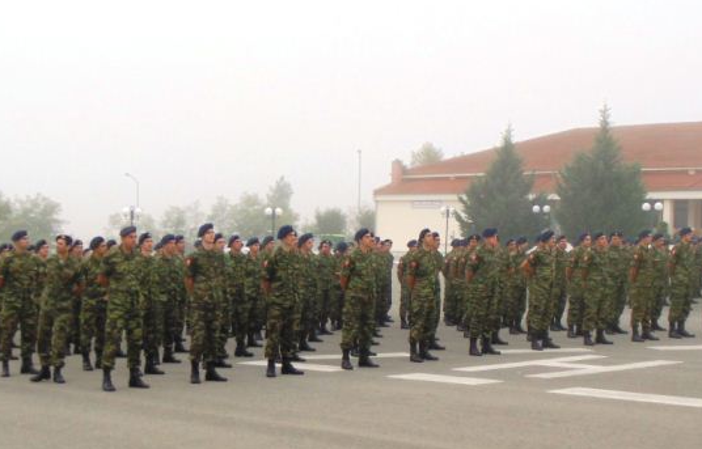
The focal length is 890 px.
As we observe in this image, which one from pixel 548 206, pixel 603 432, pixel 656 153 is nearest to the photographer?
pixel 603 432

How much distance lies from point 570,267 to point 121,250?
9.14 meters

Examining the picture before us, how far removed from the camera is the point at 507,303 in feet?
58.7

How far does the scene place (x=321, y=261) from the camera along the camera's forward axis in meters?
18.3

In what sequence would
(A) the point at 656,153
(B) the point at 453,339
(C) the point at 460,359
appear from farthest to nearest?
1. (A) the point at 656,153
2. (B) the point at 453,339
3. (C) the point at 460,359

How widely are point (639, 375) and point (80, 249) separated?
340 inches

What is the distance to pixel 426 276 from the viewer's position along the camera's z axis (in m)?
13.9

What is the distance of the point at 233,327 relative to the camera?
16.1 metres

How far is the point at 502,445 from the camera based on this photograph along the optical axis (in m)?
7.72

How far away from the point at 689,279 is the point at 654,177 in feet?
159

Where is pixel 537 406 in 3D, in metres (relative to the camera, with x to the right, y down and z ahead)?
(2.01, 1.97, 9.63)

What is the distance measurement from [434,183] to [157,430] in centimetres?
6555

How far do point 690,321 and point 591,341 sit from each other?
6.01 meters

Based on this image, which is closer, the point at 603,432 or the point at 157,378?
the point at 603,432

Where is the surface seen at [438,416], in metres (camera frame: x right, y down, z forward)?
(0.89, 1.97, 9.05)

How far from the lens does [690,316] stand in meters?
22.7

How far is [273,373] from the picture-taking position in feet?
40.1

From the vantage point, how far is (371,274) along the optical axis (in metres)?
13.2

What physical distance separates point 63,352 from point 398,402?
4765mm

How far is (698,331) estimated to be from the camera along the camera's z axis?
18915 mm

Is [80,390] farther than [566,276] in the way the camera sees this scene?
No

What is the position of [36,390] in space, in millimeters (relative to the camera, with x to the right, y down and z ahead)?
(-3971, 2097, 10971)
